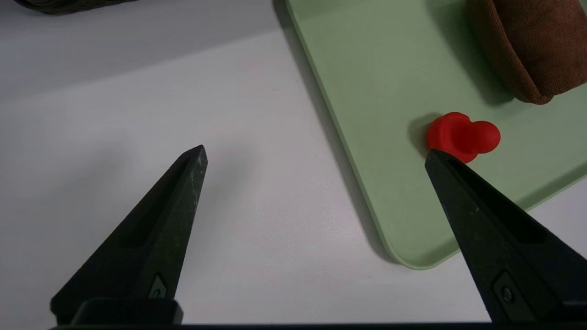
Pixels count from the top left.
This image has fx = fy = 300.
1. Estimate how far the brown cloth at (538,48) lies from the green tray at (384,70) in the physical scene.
12.3 cm
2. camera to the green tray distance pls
Maybe 26.0 cm.
